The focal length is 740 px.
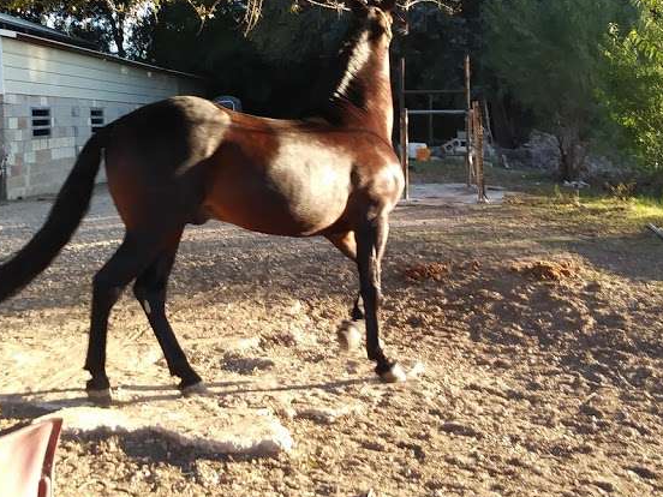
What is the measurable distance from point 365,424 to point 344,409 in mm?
176

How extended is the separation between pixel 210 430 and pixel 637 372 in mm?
2795

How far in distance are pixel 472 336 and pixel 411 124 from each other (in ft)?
72.0

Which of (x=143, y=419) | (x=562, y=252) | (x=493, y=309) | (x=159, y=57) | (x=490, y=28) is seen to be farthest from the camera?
(x=159, y=57)

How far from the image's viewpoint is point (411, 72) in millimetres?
26512

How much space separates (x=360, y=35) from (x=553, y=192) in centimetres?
1101

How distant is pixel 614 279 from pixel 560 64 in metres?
10.4

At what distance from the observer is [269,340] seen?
522cm

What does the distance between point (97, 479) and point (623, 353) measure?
3621 mm

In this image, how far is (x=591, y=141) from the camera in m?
17.4

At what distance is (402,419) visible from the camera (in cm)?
406

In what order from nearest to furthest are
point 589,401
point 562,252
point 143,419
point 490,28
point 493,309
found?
point 143,419 → point 589,401 → point 493,309 → point 562,252 → point 490,28

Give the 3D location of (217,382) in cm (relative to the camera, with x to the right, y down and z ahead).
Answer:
(-68, 78, 438)

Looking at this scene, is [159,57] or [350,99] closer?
[350,99]

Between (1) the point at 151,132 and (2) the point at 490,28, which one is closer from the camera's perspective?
(1) the point at 151,132

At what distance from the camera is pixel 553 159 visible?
879 inches

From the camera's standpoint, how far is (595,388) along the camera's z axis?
15.4 feet

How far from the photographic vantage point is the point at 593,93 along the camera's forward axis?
14.5 metres

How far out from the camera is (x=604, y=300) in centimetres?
651

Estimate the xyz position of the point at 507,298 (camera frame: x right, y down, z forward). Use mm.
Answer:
(1445, 394, 6546)

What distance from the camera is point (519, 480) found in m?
3.51

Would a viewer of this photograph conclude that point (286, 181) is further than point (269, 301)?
No

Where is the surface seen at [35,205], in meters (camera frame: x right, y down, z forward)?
(-5.53, -0.78, 13.20)
